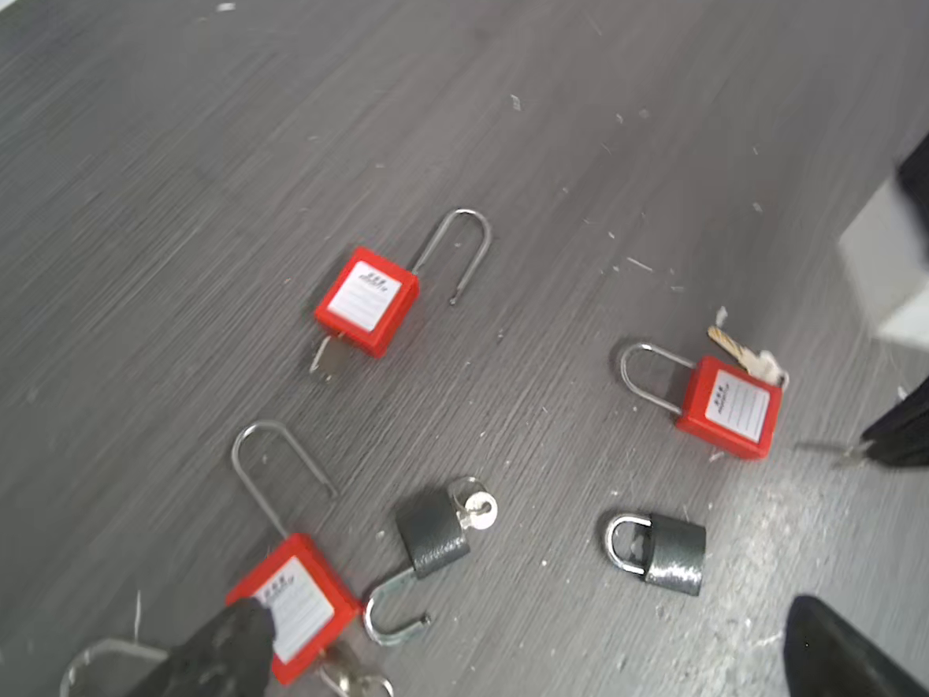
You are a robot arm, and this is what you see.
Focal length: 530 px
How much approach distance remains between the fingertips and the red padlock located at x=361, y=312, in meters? Around 0.196 m.
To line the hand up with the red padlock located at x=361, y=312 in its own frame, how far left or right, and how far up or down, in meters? Left 0.082 m and down 0.031 m.
